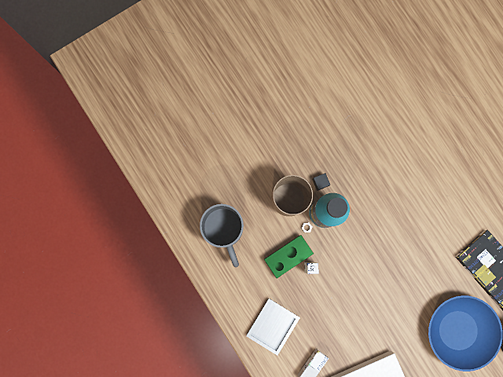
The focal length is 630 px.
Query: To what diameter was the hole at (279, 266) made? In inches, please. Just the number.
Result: 0.6
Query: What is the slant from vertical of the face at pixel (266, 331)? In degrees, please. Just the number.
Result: 90
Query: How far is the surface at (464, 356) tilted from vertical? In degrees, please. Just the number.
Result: 48
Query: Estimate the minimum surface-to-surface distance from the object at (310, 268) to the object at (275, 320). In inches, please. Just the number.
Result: 2.7
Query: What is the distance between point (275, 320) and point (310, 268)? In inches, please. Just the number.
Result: 4.6
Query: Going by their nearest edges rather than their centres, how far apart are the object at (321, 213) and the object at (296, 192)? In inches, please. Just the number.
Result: 0.4
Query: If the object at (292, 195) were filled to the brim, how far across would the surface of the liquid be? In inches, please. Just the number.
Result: 2.4
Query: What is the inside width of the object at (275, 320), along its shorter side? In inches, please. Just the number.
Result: 2.0
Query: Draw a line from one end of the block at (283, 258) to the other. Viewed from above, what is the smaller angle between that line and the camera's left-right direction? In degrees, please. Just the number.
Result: 34
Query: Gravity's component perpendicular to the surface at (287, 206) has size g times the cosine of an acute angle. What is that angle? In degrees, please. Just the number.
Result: 0
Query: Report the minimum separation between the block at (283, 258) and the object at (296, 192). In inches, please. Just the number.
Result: 1.4
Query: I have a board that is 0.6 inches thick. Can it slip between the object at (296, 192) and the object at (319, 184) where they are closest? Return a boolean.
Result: True
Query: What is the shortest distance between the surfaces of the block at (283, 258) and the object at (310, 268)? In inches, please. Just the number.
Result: 0.2
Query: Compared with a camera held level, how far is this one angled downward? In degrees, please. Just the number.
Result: 85
